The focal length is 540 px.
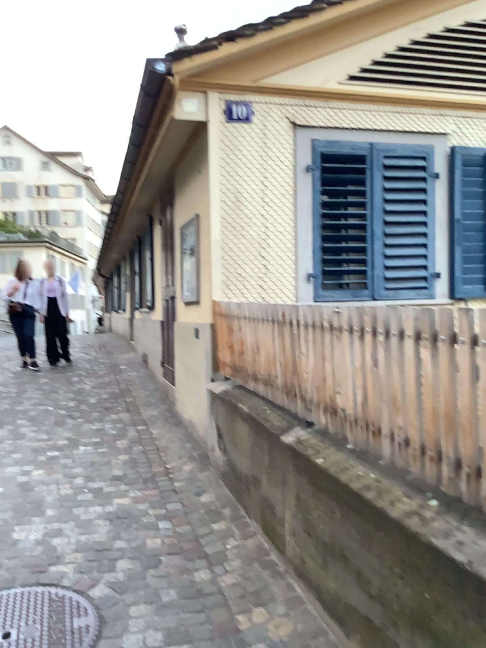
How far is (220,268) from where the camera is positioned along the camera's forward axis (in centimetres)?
407

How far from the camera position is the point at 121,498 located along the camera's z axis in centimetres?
339

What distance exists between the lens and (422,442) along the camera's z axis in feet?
5.50

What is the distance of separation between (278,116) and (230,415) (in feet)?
7.75

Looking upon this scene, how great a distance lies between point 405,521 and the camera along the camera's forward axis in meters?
1.61

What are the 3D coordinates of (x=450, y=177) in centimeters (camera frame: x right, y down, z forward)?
(174, -116, 447)

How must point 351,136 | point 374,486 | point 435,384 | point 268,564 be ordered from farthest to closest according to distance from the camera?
point 351,136 → point 268,564 → point 374,486 → point 435,384

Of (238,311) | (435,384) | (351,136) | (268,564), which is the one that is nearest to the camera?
(435,384)

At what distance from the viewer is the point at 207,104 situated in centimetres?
406

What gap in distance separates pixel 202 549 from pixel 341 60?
368 centimetres

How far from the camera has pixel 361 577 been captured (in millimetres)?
1869

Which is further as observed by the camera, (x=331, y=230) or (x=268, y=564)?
(x=331, y=230)

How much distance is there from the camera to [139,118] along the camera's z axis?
4.44 m

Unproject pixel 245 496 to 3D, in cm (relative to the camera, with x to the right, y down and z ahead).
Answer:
(2, 106, 316)

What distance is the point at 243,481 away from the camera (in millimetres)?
3201

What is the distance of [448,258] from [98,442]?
10.9ft

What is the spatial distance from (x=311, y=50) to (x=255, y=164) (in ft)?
3.34

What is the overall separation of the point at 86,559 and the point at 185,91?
3252 millimetres

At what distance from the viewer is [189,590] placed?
243cm

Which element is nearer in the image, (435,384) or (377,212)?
(435,384)

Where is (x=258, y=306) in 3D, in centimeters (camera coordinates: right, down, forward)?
(9, -6, 297)

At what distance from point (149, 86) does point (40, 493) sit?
9.85 feet

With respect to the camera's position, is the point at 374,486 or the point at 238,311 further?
the point at 238,311
